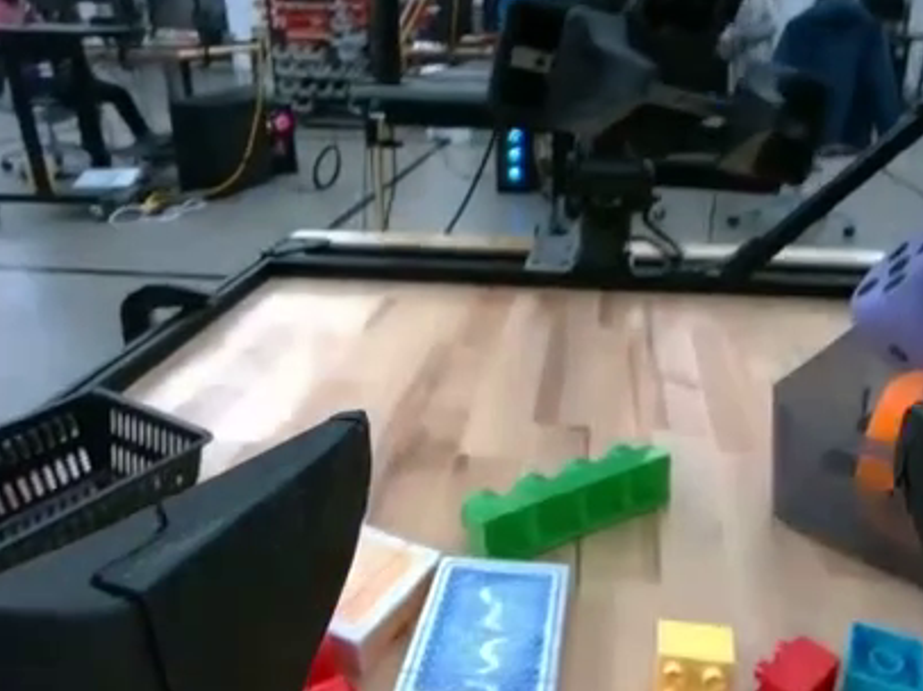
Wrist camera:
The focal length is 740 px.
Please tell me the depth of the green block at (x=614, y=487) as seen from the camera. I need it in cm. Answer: Approx. 42.1 centimeters.
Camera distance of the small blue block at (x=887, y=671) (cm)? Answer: Approx. 30.7 centimeters.
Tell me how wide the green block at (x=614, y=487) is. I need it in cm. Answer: Approx. 3.9 centimeters.
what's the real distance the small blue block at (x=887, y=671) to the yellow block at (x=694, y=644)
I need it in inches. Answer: Approx. 3.2 inches.
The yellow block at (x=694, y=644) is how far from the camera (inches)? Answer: Approx. 12.1 inches.
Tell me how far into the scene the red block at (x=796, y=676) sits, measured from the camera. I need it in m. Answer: Approx. 0.294 meters.
